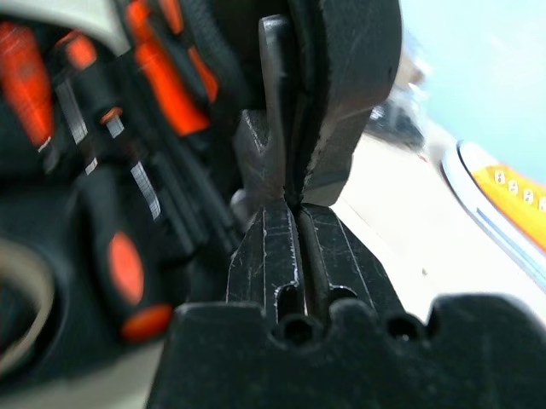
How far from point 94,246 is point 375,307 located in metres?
0.128

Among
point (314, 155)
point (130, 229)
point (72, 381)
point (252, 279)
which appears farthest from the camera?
point (130, 229)

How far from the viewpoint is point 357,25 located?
77mm

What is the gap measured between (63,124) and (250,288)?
0.176 m

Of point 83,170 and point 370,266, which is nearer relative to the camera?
point 370,266

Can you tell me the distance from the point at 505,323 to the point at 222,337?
47 millimetres

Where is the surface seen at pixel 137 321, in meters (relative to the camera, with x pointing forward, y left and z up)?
(0.137, 0.054, -0.048)

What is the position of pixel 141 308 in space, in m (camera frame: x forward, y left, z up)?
(0.138, 0.053, -0.043)

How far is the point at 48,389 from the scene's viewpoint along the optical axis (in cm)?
12.0

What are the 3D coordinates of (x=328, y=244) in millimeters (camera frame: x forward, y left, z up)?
(77, -13, -9)

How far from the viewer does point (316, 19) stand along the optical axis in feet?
0.247

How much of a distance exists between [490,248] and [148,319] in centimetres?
37.8

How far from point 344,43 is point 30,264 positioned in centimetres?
14.0

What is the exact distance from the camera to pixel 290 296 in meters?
0.065

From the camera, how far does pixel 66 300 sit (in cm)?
13.1

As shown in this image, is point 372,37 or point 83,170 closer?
point 372,37

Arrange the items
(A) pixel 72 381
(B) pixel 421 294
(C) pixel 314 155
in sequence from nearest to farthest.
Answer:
(C) pixel 314 155
(A) pixel 72 381
(B) pixel 421 294

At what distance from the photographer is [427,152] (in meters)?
0.478

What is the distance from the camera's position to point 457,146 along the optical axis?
43.6 centimetres

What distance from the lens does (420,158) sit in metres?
0.453

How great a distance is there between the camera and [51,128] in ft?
0.601

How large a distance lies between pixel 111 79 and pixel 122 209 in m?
0.095

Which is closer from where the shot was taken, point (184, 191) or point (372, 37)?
point (372, 37)
